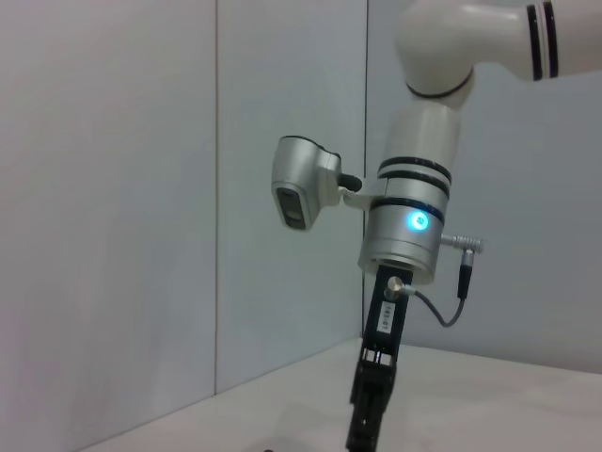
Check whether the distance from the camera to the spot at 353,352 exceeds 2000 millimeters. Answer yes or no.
no
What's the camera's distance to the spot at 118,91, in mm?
549 millimeters
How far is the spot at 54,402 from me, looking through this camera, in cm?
51.0 centimeters
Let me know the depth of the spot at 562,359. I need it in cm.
84.9 centimeters
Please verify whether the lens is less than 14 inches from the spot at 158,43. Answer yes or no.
no
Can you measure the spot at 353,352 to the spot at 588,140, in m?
0.466 meters
